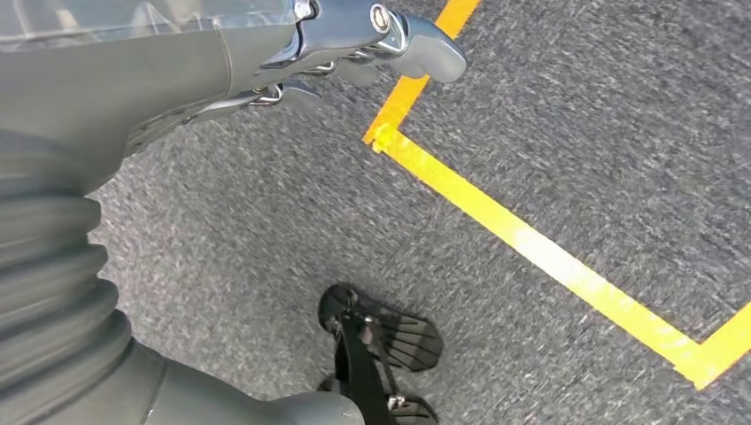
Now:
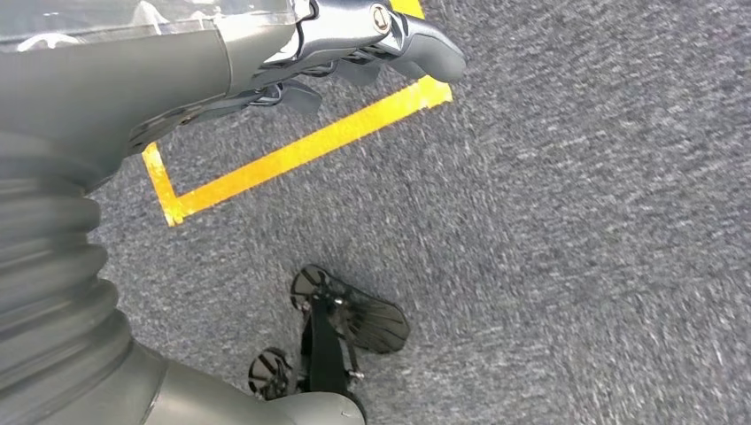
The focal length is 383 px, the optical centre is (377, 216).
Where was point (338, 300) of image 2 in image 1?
[368, 318]
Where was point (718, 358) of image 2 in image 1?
out of view
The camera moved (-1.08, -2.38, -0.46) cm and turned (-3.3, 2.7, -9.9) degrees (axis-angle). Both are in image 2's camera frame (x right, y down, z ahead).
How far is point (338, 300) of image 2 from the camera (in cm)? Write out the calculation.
Match in image 1: (368, 318)
Lens distortion: small
Corrected for the turn = (368, 318) rotated by (3.3, -2.7, 9.9) degrees = (335, 291)
Shift in y = 291 - 300 = -9 px, too small to triangulate
Estimated depth ≈ 67.1 cm
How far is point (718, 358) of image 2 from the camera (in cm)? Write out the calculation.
Match in image 1: out of view, so can't triangulate
Estimated depth ≈ 56.7 cm
